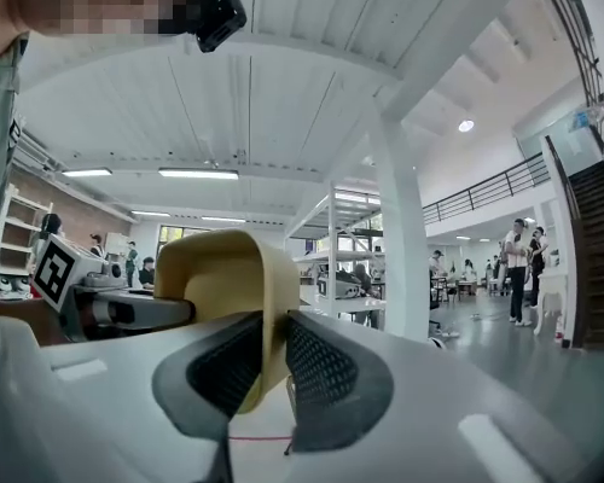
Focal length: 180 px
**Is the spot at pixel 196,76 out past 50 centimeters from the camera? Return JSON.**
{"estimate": true}

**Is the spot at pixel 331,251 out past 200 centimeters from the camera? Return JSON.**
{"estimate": false}

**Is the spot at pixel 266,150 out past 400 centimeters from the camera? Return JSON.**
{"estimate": false}

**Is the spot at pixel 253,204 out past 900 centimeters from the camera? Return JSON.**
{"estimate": false}

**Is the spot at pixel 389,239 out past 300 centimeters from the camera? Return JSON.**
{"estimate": false}

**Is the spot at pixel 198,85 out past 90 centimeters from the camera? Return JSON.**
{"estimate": true}

